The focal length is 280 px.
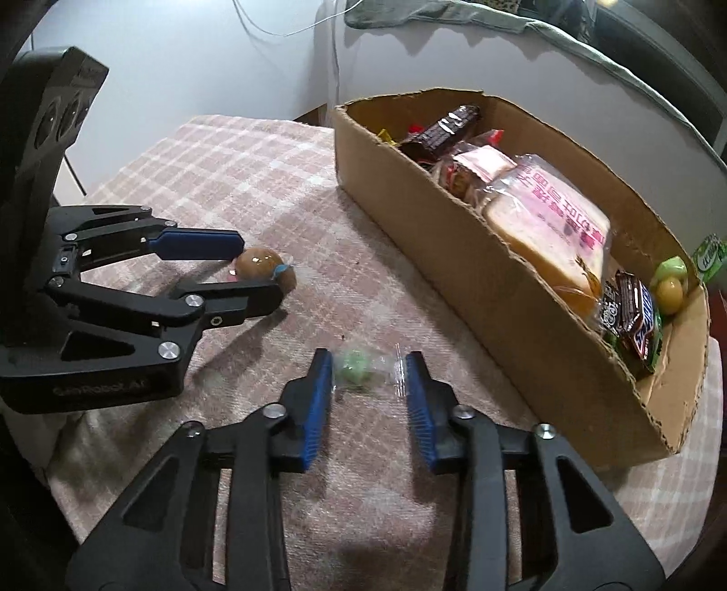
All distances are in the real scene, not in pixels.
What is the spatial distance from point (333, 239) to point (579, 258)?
0.472 ft

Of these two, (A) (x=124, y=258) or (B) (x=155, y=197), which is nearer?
(A) (x=124, y=258)

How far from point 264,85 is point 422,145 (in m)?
0.524

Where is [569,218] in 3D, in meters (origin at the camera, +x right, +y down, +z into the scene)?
(0.124, -0.041, 0.133)

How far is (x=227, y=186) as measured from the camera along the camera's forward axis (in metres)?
0.206

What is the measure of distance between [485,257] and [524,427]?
0.284 feet

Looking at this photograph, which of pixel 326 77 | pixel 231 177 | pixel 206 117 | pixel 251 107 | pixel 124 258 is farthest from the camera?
pixel 326 77

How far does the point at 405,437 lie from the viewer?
10.9cm

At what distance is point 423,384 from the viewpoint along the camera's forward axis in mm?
95

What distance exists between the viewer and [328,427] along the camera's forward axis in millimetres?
111

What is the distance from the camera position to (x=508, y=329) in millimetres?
105

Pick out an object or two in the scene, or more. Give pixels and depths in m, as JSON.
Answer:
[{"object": "green wrapped candy", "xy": [359, 371], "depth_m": 0.123}]

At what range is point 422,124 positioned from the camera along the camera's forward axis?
0.200 metres

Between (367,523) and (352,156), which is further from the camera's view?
(352,156)

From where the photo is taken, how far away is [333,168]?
0.218 m

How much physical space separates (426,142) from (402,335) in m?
0.099

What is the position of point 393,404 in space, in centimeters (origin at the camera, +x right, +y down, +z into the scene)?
(1.3, 5.2, 11.7)

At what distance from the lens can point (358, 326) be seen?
13.9 centimetres
